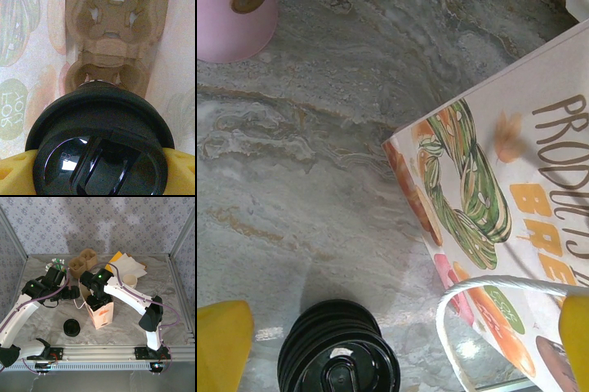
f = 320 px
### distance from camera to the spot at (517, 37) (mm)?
380

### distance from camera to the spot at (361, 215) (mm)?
332

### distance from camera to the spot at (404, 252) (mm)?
344

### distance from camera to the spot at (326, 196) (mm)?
322

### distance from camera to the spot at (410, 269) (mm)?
347

